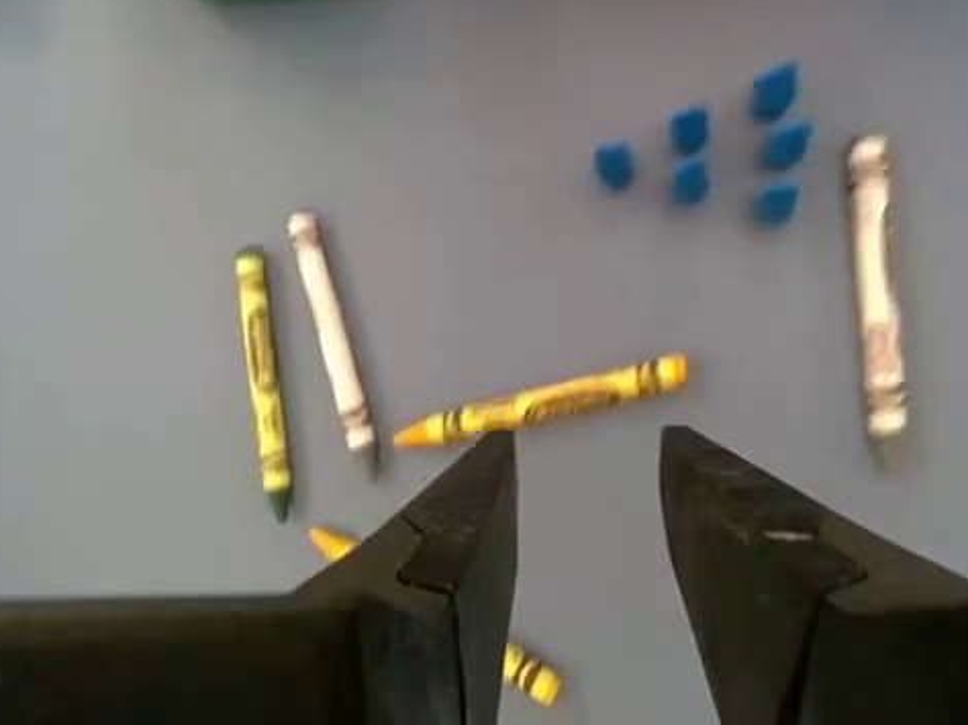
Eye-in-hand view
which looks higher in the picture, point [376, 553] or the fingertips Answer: the fingertips
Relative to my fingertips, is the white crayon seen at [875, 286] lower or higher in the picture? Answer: higher
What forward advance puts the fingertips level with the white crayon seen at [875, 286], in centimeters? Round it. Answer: 7 centimeters
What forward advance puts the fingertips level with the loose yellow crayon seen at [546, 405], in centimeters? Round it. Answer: 8 centimeters
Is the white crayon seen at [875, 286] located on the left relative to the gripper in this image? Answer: nope
